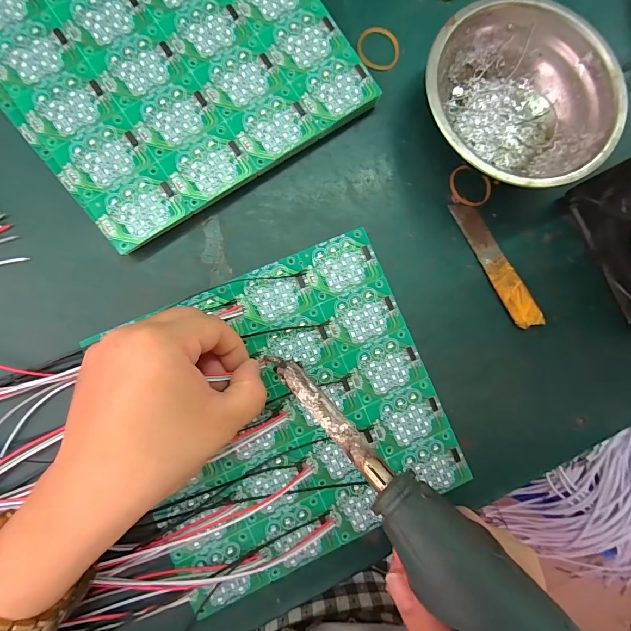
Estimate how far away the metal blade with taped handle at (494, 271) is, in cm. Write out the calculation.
Edges: (456, 203), (533, 326)
Actual size ≈ 10.4 cm
Apparent size = √((533 − 456)² + (326 − 203)²) = 145 px
Focal length ≈ 350 px
Depth = focal length × actual size ÷ apparent size = 350 × 10.4 ÷ 145 = 25.1 cm
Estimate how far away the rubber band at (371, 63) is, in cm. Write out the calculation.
Edges: (378, 26), (378, 71)
Actual size ≈ 3.2 cm
Apparent size = 71 − 26 = 45 px
Depth = focal length × actual size ÷ apparent size = 350 × 3.2 ÷ 45 = 24.9 cm
